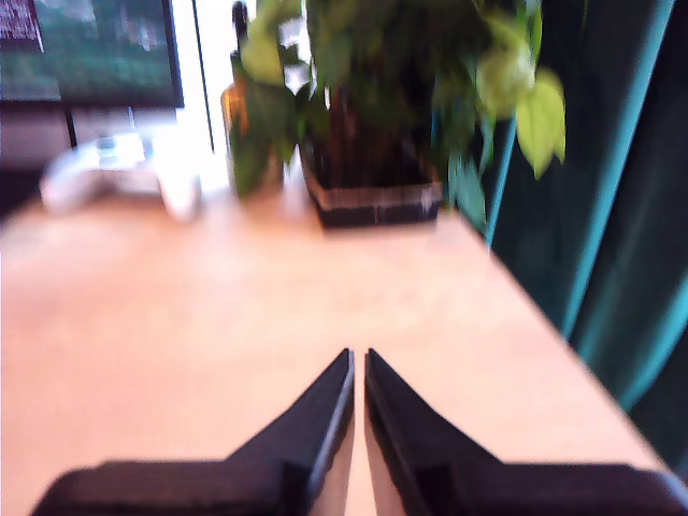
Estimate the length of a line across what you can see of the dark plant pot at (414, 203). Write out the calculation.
Real size ≈ 13.4 cm
Edge pixels: (306, 186), (439, 206)
Size in the image = √((439 - 306)² + (206 - 186)²) = 134 px
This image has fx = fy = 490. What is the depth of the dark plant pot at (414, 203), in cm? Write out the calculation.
Distance = focal length × real size / size in the image = 490 × 13.4 / 134 = 49.0 cm
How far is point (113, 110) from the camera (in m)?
0.418
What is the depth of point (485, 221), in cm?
56.2
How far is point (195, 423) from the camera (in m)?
0.286
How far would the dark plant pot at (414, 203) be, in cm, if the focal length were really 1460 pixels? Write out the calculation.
Distance = focal length × real size / size in the image = 1460 × 13.4 / 134 = 146.0 cm
